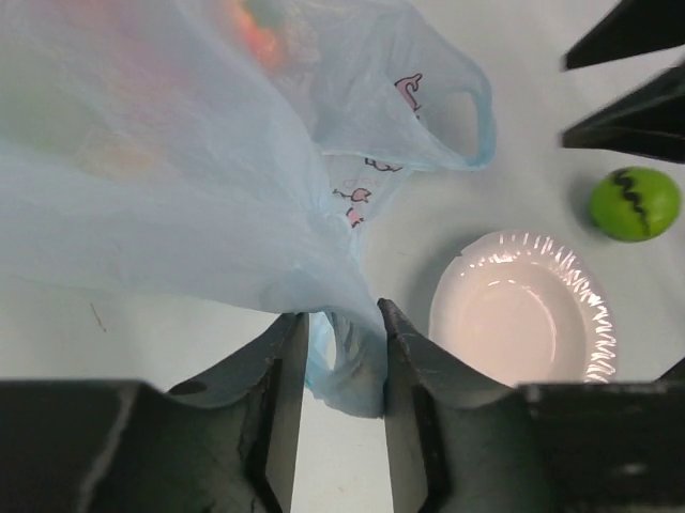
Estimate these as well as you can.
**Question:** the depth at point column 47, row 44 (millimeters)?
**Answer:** 334

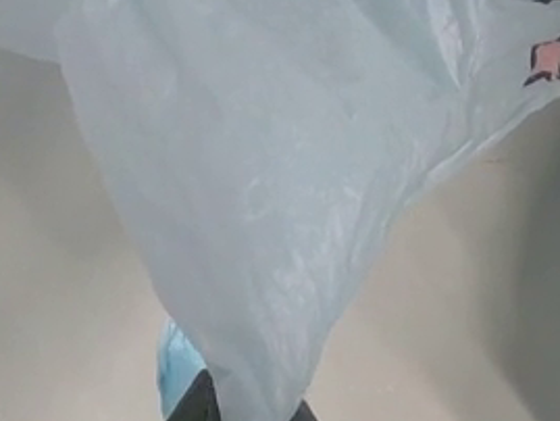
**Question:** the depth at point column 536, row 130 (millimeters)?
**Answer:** 300

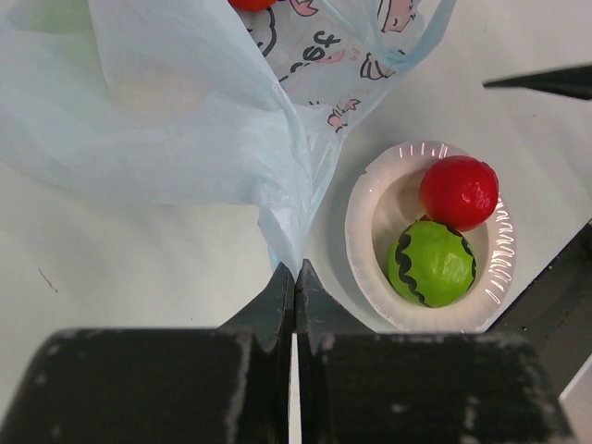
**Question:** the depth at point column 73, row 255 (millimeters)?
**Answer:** 310

